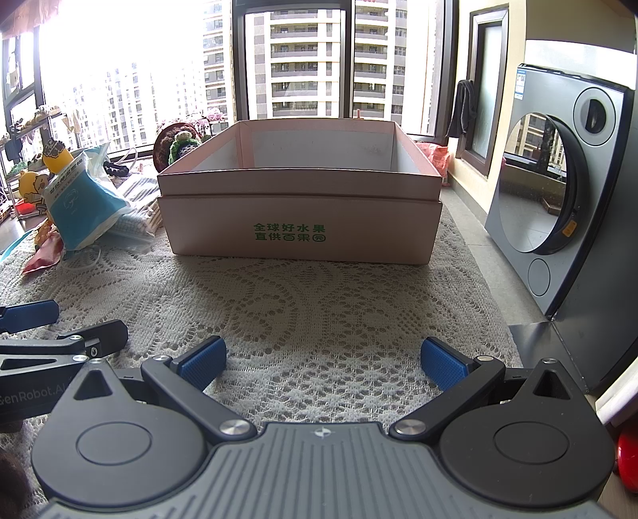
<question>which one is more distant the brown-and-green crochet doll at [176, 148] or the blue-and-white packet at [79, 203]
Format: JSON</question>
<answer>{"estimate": "brown-and-green crochet doll"}</answer>
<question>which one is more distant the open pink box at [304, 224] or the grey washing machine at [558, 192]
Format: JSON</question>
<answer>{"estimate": "grey washing machine"}</answer>
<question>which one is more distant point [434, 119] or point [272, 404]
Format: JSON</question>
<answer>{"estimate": "point [434, 119]"}</answer>
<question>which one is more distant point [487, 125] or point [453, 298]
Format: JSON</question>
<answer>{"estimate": "point [487, 125]"}</answer>
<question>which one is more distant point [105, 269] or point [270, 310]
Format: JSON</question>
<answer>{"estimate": "point [105, 269]"}</answer>
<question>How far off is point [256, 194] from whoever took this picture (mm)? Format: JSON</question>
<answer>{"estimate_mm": 186}</answer>
